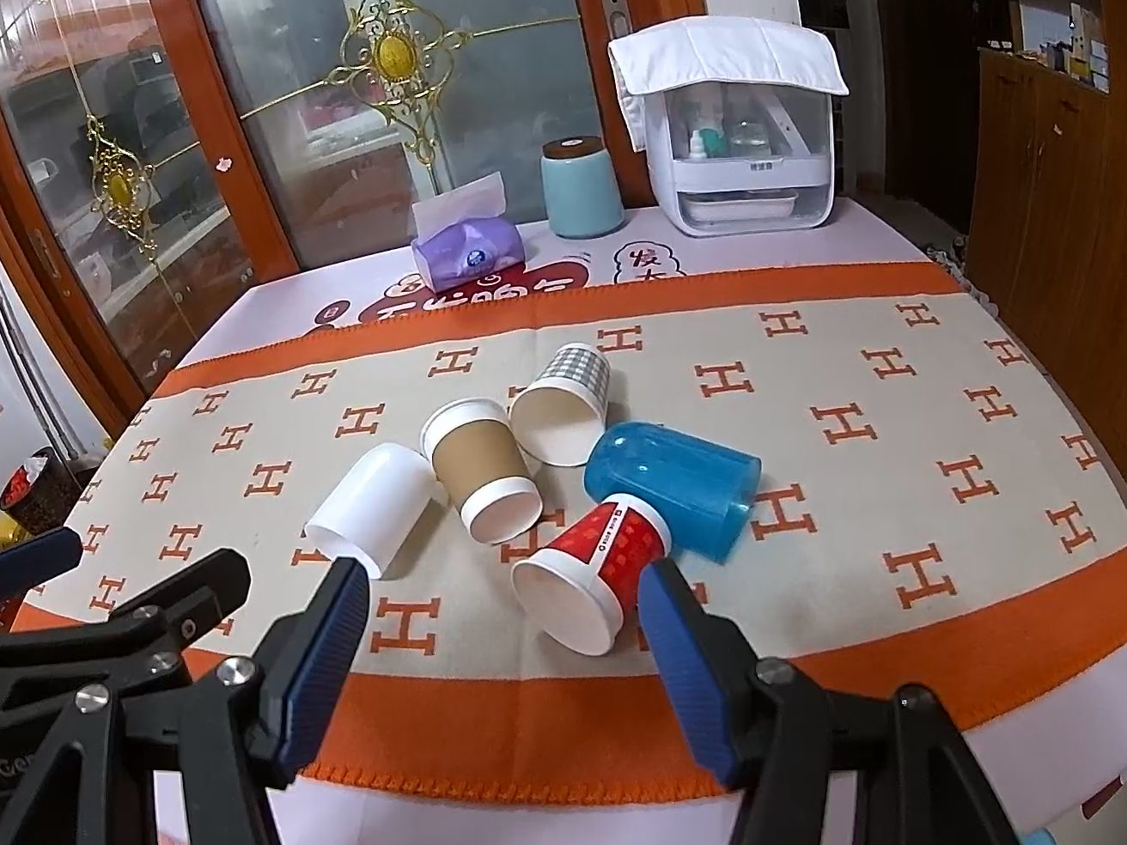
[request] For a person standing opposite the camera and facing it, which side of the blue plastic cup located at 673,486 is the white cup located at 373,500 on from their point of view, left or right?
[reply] right
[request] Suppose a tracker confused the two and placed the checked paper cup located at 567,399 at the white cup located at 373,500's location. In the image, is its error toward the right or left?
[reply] left
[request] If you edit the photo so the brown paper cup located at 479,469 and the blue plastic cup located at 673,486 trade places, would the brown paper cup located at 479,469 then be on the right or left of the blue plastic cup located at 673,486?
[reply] right
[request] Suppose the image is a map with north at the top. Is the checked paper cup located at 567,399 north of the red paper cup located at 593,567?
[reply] yes
